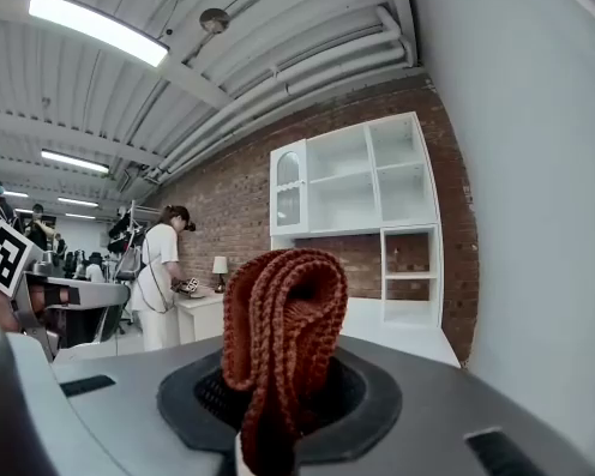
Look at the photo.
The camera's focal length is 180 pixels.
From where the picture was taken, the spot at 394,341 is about 68.8 centimetres away.
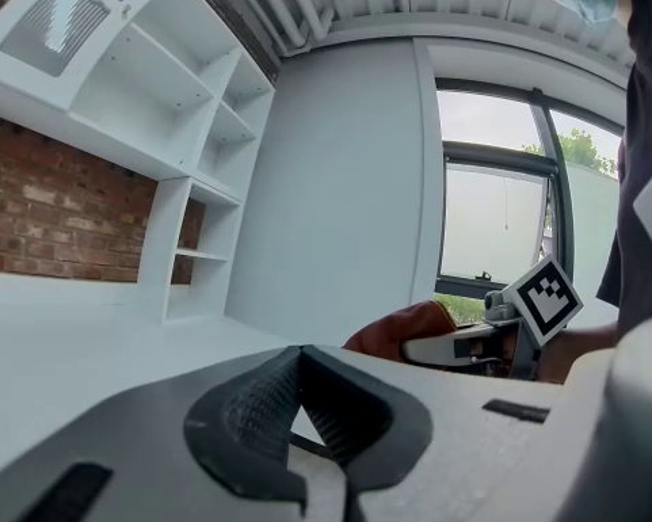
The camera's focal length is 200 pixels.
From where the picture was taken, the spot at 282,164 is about 120.5 centimetres away.
